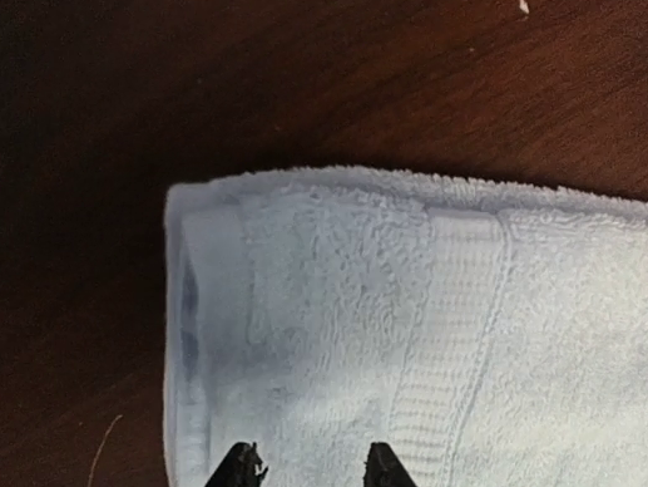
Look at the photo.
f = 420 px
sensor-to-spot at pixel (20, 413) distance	14 cm
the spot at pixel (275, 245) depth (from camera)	12 cm
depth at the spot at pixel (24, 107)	12 cm
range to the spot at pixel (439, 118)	12 cm
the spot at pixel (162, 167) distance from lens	12 cm
